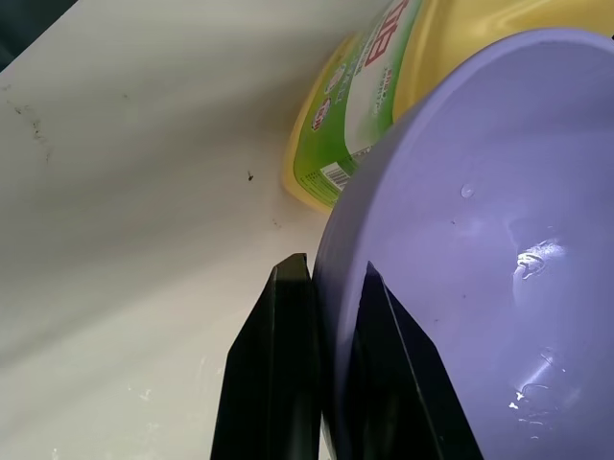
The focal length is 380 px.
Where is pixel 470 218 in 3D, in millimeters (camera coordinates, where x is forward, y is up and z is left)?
(135, 4, -60)

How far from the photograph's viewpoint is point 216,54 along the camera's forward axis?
0.273 m

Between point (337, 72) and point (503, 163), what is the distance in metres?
0.144

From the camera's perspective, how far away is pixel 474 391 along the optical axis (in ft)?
0.463

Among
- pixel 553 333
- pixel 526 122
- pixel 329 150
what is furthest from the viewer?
pixel 329 150

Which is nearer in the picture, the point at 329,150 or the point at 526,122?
the point at 526,122

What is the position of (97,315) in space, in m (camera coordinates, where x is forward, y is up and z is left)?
(0.229, -0.053, 0.125)

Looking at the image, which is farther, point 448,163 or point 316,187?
point 316,187

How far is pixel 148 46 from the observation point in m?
0.255

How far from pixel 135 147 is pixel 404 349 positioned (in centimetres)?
23.5

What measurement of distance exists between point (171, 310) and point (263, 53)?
0.199 m

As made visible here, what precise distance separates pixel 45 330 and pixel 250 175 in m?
0.159

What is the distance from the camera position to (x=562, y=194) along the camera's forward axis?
0.448ft

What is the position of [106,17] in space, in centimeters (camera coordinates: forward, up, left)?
(24.7, 13.9, 12.8)

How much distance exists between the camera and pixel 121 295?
0.772ft

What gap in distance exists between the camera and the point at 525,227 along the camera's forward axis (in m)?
0.143

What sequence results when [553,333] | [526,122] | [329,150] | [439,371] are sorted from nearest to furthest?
[439,371] < [526,122] < [553,333] < [329,150]

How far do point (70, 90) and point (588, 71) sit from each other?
263mm

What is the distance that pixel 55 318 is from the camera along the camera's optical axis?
22.1 centimetres

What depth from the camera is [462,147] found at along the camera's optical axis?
11.6cm

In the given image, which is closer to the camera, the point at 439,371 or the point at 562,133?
the point at 439,371

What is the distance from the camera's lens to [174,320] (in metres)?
0.246

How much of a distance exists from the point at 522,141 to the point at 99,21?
26.1 centimetres
